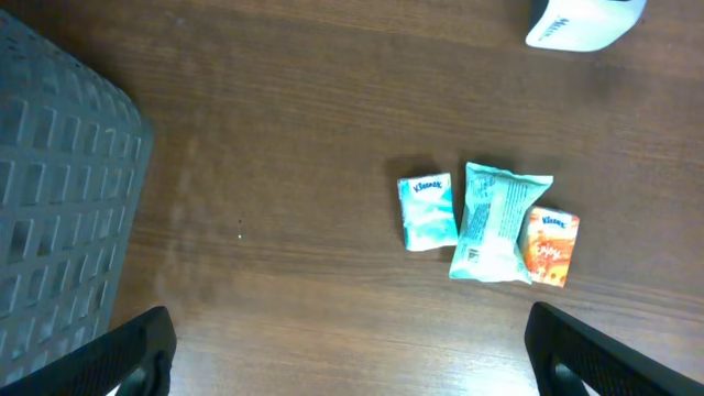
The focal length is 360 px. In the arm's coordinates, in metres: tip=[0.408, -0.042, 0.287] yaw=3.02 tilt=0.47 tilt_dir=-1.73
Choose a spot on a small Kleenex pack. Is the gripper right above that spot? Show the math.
Small Kleenex pack: pixel (424, 191)
Spot straight below the gripper: (346, 233)
Offset right in the image ~ 0.078 m
Offset up in the image ~ 0.045 m
Image right, in the arm's axes = (cos(yaw), sin(yaw)) = (cos(3.02), sin(3.02)) = (-0.993, 0.121)
Image up, in the arm's axes = (-sin(yaw), cos(yaw)) = (-0.121, -0.993)
Move = offset right * image right + offset up * image up = 0.078 * (-0.993, 0.121) + 0.045 * (-0.121, -0.993) = (-0.083, -0.035) m
Target = tip + move = (0.408, -0.042) + (-0.083, -0.035) = (0.325, -0.077) m
Distance to move = sqrt((-0.083)**2 + (-0.035)**2) = 0.090 m
Lined up (within 0.02 m)? 0.090 >= 0.02, so no
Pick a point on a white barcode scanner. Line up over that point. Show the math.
White barcode scanner: pixel (578, 25)
Spot straight below the gripper: (346, 233)
Offset right in the image ~ 0.223 m
Offset up in the image ~ 0.209 m
Image right, in the arm's axes = (cos(yaw), sin(yaw)) = (cos(3.02), sin(3.02)) = (-0.993, 0.121)
Image up, in the arm's axes = (-sin(yaw), cos(yaw)) = (-0.121, -0.993)
Move = offset right * image right + offset up * image up = 0.223 * (-0.993, 0.121) + 0.209 * (-0.121, -0.993) = (-0.247, -0.181) m
Target = tip + move = (0.408, -0.042) + (-0.247, -0.181) = (0.161, -0.223) m
Distance to move = sqrt((-0.247)**2 + (-0.181)**2) = 0.306 m
Lined up already (within 0.02 m)? 0.306 >= 0.02, so no
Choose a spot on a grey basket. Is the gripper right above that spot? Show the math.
Grey basket: pixel (77, 141)
Spot straight below the gripper: (346, 233)
Offset right in the image ~ -0.192 m
Offset up in the image ~ 0.074 m
Image right, in the arm's axes = (cos(yaw), sin(yaw)) = (cos(3.02), sin(3.02)) = (-0.993, 0.121)
Image up, in the arm's axes = (-sin(yaw), cos(yaw)) = (-0.121, -0.993)
Move = offset right * image right + offset up * image up = -0.192 * (-0.993, 0.121) + 0.074 * (-0.121, -0.993) = (0.182, -0.097) m
Target = tip + move = (0.408, -0.042) + (0.182, -0.097) = (0.590, -0.139) m
Distance to move = sqrt(0.182**2 + (-0.097)**2) = 0.206 m
Lined up (within 0.02 m)? 0.206 >= 0.02, so no
